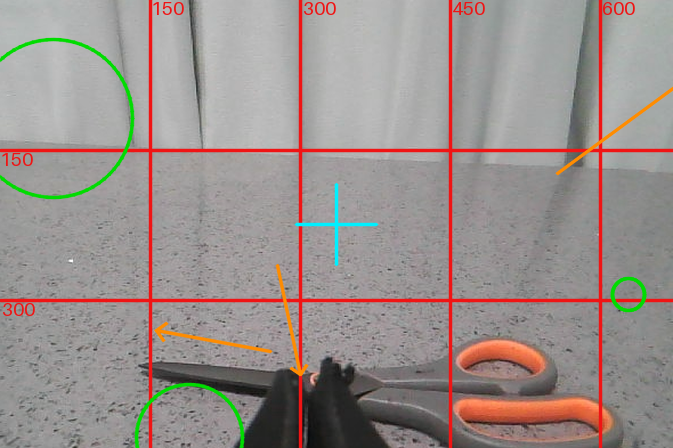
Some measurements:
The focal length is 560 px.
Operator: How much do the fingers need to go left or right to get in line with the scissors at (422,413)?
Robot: Right: 1.9 in
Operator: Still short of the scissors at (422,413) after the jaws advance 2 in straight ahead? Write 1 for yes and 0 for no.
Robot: 1
